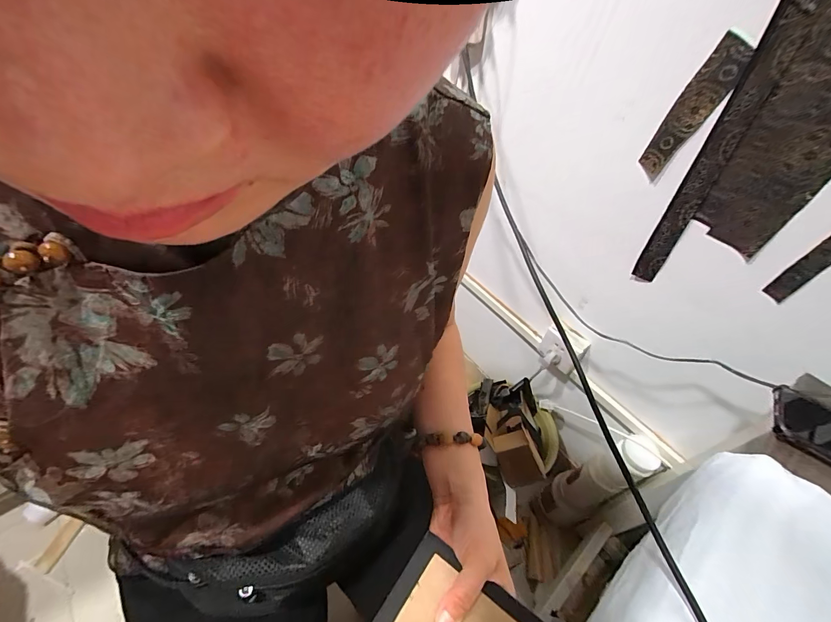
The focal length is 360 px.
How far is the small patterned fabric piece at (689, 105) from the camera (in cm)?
50.0
